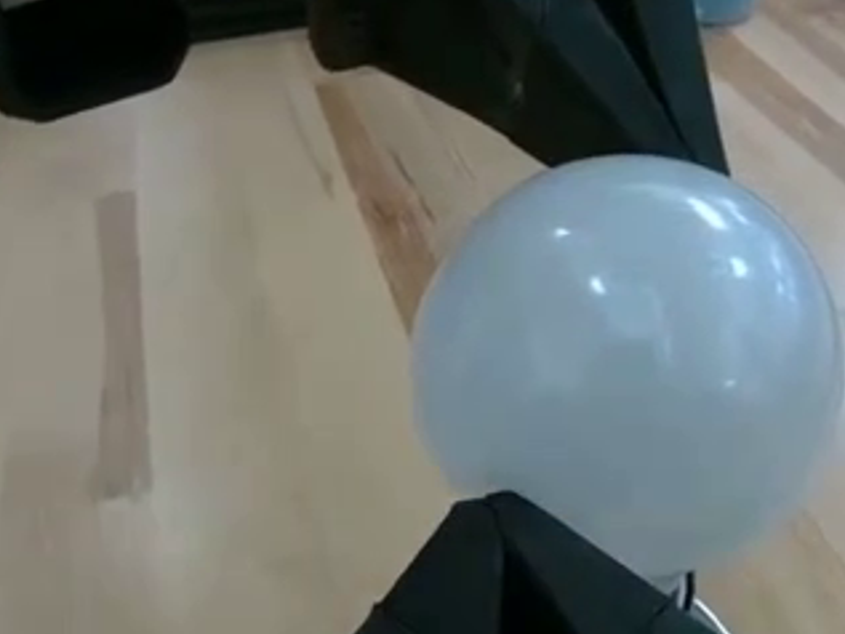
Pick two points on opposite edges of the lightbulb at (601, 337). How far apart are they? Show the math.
Physical size: about 6.3 cm
Endpoints: (446, 264), (827, 443)
Size in the image = sqrt((827 - 446)^2 + (443 - 264)^2) = 421 px
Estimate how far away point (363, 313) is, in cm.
31.8
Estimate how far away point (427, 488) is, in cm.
26.2
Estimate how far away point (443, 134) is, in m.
0.403
